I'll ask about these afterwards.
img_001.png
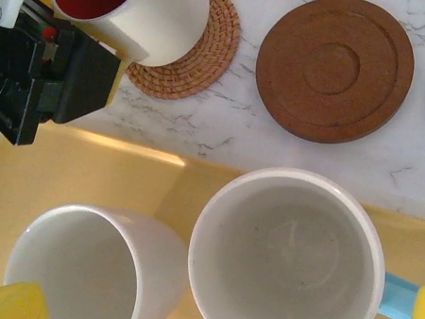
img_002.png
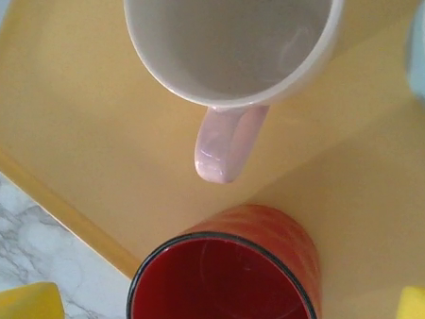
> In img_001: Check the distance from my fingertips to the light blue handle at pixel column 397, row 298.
Around 93 mm, I'd say.
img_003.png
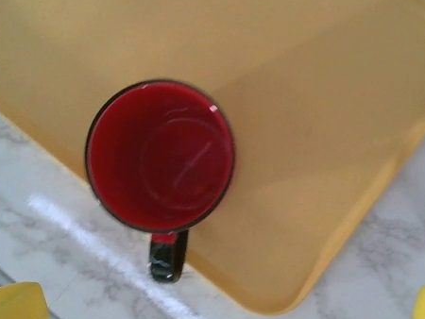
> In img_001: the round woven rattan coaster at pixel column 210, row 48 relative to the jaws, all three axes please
Move the gripper 17 mm to the left, 29 mm up and 241 mm forward.
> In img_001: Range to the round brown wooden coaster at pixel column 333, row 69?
Its depth is about 267 mm.
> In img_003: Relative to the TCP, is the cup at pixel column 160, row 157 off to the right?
No.
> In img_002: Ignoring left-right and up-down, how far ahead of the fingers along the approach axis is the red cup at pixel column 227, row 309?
The red cup at pixel column 227, row 309 is 109 mm ahead.
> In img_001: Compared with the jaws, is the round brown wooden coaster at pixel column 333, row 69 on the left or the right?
Should be right.
